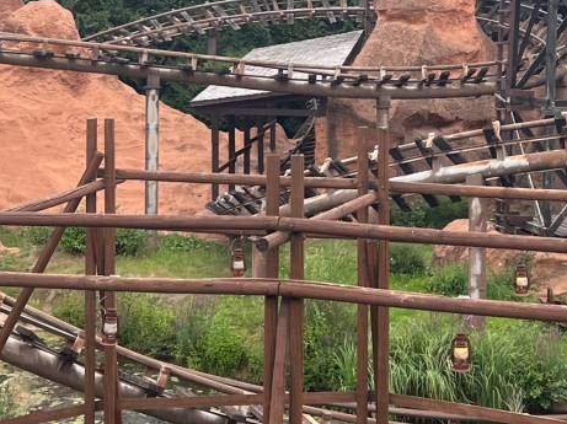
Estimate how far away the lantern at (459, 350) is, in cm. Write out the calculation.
Opposite edges: (459, 333), (461, 372)
Actual size ≈ 32.6 cm
Size in pixels = sqrt((461 - 459)^2 + (372 - 333)^2) = 39 px
Focal length ≈ 1170 px
Depth = focal length * actual size / size in pixels = 1170 * 32.6 / 39 = 978.0 cm
